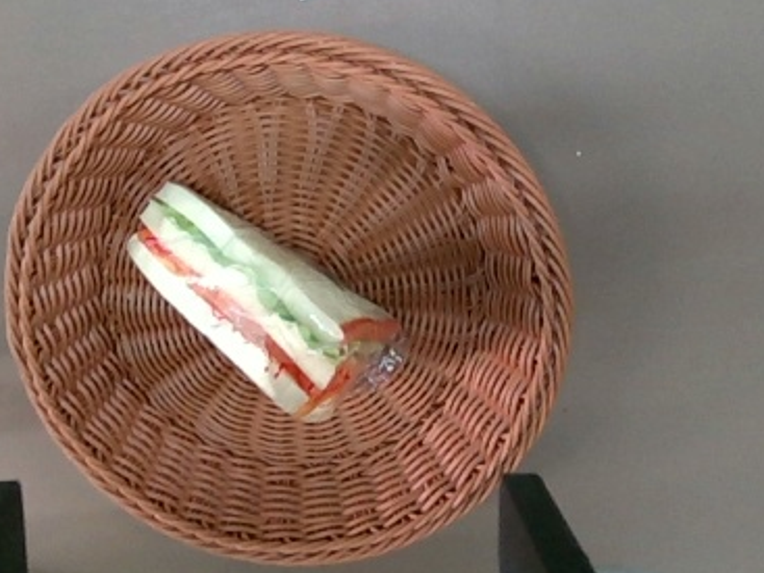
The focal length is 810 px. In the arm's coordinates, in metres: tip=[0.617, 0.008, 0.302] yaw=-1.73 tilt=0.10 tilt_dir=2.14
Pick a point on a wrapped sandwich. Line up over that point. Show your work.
Wrapped sandwich: pixel (261, 303)
Where the gripper would land: (332, 165)
Gap right in the image ~ -0.028 m
Gap up in the image ~ -0.046 m
Image right, in the arm's axes = (cos(yaw), sin(yaw)) = (cos(-1.73), sin(-1.73)) = (-0.159, -0.987)
Image up, in the arm's axes = (-sin(yaw), cos(yaw)) = (0.987, -0.159)
Move = gap right * image right + gap up * image up = -0.028 * (-0.159, -0.987) + (-0.046) * (0.987, -0.159) = (-0.041, 0.035) m
New position = tip + move = (0.617, 0.008) + (-0.041, 0.035) = (0.576, 0.043) m
Distance to move = sqrt((-0.041)**2 + 0.035**2) = 0.054 m
Lined up before the move (within 0.02 m)? 0.054 >= 0.02, so no
